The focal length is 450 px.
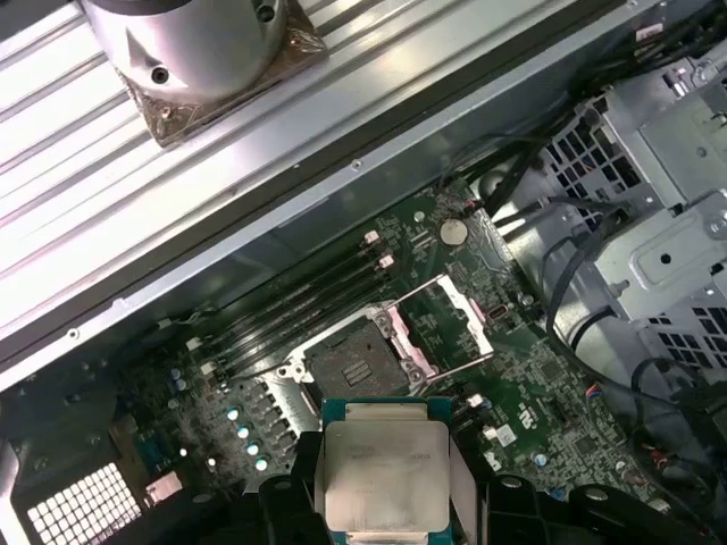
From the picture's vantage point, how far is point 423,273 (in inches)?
13.14

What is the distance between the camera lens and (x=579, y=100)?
0.286m

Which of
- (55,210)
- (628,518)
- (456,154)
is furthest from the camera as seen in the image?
(55,210)

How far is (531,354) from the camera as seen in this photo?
32.8 centimetres

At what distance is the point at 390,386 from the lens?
0.325 meters

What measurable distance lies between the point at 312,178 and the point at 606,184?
20.8cm

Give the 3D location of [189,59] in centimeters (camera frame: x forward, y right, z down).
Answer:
(31.7, -12.2, -15.5)

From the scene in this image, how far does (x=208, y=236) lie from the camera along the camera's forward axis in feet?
0.617

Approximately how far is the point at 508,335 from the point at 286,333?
162 mm

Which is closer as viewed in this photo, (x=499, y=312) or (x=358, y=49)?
(x=499, y=312)

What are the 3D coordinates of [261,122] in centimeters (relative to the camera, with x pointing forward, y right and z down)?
(36.6, -8.0, -12.7)

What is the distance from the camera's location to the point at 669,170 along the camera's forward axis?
0.835 ft

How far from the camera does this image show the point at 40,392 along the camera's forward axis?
227mm

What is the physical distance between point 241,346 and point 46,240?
7.36 inches

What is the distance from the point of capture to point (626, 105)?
0.849 feet

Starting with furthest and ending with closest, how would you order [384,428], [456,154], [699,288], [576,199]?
1. [576,199]
2. [456,154]
3. [699,288]
4. [384,428]

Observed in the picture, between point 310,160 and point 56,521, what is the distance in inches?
8.90

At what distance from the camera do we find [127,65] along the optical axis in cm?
33.0

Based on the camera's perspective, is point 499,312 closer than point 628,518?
No

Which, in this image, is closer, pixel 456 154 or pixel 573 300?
pixel 456 154

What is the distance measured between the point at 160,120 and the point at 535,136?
29.2 cm

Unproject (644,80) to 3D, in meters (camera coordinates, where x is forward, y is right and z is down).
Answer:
(0.259, 0.165, -0.115)

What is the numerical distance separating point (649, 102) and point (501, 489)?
0.251 meters
